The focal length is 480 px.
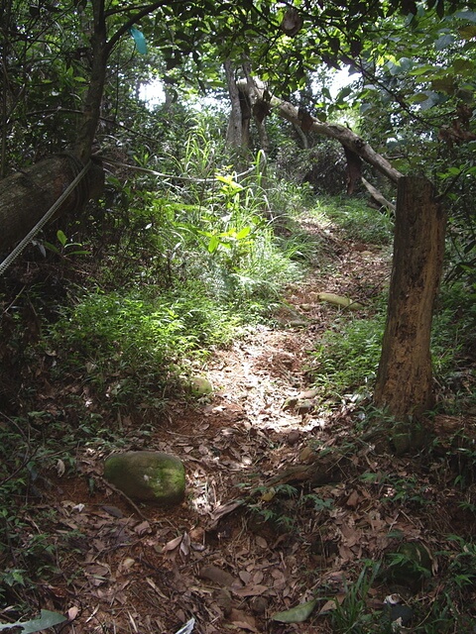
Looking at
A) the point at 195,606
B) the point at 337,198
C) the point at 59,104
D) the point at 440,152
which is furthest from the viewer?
the point at 337,198

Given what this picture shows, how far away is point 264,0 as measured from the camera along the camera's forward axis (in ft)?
9.48

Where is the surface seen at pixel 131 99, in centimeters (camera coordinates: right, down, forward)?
(-197, -402, 885)

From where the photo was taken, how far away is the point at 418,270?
262cm

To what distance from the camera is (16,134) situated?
129 inches

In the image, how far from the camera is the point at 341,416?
3.11 metres

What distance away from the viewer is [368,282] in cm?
570

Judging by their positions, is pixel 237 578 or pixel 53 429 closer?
pixel 237 578

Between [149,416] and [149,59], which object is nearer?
[149,416]

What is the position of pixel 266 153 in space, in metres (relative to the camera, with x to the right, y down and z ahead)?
(0.48, -2.80, 8.16)

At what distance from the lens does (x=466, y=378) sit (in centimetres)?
310

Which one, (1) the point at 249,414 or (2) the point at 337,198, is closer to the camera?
(1) the point at 249,414

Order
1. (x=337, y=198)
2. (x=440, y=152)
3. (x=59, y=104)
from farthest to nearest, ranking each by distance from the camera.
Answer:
(x=337, y=198) → (x=440, y=152) → (x=59, y=104)

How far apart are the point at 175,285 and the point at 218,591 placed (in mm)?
3033

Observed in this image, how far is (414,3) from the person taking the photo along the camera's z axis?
2.08 m

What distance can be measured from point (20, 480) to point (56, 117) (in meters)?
2.41

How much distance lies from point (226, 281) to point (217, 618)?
3.46m

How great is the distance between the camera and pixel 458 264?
3119 millimetres

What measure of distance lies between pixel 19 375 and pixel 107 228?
164 centimetres

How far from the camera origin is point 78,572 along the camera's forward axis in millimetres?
2006

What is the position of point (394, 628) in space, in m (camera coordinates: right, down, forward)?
(0.59, 1.18, 1.82)

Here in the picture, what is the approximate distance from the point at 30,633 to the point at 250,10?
2934mm

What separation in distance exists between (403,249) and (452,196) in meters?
0.71
